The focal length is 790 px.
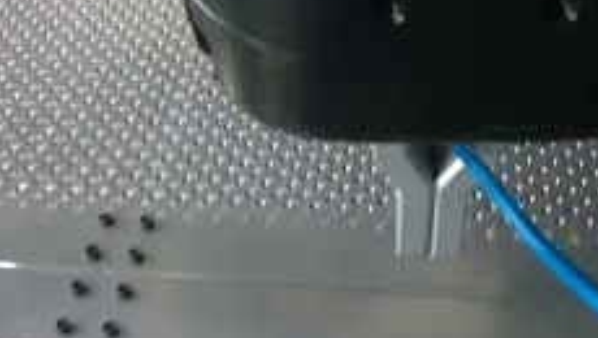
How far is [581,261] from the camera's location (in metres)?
0.533

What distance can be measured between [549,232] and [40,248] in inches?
14.13

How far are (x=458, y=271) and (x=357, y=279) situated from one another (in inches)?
2.76

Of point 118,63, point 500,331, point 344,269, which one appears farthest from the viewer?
point 118,63

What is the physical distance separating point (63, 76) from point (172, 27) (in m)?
0.108

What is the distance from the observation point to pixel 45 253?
22.21 inches

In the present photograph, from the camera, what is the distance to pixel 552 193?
57.7 centimetres

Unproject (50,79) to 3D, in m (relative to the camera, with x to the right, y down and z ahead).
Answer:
(-0.209, -0.075, 0.698)

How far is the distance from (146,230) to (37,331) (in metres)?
0.100

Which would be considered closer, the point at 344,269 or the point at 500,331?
the point at 500,331

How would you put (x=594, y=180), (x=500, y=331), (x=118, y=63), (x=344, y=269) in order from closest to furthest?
(x=500, y=331) → (x=344, y=269) → (x=594, y=180) → (x=118, y=63)

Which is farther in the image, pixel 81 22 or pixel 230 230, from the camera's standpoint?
pixel 81 22

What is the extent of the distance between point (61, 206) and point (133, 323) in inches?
4.88

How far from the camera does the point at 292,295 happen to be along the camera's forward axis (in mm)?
527

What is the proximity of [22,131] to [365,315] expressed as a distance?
323 mm

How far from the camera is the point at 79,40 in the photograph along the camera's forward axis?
733mm

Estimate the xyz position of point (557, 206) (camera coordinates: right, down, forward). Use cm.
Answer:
(19.0, 2.7, 56.8)

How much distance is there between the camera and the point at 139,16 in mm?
755

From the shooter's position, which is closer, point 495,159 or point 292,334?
point 292,334

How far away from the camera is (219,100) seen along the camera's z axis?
67.2 centimetres

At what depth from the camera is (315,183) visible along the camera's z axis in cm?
59.8

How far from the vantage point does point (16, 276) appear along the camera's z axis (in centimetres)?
55.1

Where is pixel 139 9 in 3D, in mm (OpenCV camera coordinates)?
(-148, -148, 764)
